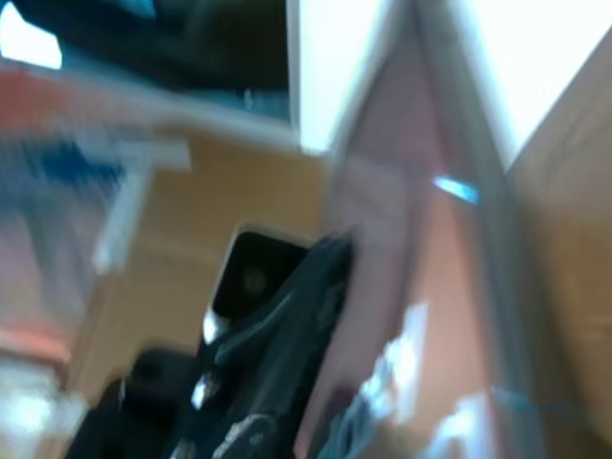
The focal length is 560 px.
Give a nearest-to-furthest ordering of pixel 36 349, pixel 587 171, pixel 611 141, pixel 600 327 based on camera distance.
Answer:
1. pixel 600 327
2. pixel 611 141
3. pixel 587 171
4. pixel 36 349

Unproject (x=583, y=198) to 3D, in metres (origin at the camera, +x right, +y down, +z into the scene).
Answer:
(0.286, -0.033, 0.539)

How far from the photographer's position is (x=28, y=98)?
3.261 feet

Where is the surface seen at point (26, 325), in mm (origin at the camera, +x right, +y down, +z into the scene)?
(-403, 143, 886)

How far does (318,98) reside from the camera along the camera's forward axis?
34.28 inches

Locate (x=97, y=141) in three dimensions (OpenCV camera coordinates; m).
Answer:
(-0.332, -0.141, 0.976)

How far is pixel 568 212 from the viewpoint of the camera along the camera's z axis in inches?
22.60

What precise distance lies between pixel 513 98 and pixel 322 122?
322mm

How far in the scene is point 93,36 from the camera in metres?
0.96

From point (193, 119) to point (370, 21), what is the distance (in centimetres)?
42.1

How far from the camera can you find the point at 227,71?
0.93 m

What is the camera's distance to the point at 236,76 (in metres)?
0.93

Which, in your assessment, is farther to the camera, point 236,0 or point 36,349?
point 36,349

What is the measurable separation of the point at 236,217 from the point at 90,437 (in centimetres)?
79.2

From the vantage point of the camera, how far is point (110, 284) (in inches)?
35.64

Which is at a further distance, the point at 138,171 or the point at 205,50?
the point at 138,171

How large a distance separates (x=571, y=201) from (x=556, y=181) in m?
0.07

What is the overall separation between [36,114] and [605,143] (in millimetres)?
868

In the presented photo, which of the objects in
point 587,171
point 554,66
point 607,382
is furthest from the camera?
point 554,66

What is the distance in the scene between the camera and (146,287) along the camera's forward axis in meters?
0.91

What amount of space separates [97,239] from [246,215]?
0.23 metres

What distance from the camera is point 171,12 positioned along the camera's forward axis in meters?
0.86

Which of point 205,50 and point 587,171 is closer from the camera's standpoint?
point 587,171
